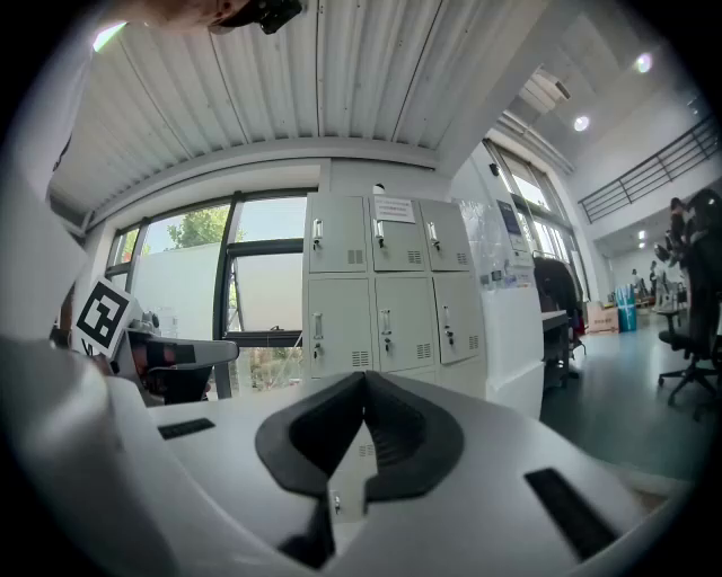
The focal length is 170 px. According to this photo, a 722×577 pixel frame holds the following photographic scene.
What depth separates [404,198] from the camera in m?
0.876

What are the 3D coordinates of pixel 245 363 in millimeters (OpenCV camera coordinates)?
(-1067, 678, 1280)

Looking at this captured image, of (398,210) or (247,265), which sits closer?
(398,210)

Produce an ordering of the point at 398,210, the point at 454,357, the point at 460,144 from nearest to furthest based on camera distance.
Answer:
the point at 454,357
the point at 398,210
the point at 460,144

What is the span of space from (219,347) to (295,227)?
1.650m

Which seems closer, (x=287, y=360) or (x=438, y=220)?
(x=438, y=220)

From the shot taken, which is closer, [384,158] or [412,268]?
[412,268]

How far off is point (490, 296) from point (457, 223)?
461 mm

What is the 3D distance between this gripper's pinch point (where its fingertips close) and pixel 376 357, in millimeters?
639

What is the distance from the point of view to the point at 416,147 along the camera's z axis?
1.488m

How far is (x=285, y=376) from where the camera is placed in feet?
4.238

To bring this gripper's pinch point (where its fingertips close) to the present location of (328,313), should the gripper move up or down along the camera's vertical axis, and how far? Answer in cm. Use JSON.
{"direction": "down", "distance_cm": 5.5}

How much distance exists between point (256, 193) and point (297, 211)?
0.559 metres

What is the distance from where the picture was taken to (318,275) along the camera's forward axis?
2.399 feet

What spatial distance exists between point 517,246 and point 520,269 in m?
0.291

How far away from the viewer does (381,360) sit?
2.275ft

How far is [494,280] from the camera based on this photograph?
2.833 feet

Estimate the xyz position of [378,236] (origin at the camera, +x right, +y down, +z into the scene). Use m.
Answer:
(0.070, -0.251, 0.795)

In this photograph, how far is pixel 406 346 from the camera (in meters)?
0.718

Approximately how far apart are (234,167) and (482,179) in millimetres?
2875

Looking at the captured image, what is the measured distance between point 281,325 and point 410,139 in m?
2.273

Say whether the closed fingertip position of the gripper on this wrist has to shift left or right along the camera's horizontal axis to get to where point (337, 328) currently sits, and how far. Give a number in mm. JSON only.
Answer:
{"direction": "left", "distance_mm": 102}

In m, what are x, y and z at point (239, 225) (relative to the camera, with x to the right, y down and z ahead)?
(-1.304, -0.656, 1.500)

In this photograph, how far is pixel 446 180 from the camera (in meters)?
1.582

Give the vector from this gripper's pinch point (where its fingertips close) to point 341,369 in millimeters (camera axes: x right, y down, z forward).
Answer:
(-87, 283, 559)

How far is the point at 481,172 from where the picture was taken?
1.731 m

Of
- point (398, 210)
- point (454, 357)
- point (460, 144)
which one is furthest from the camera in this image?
point (460, 144)
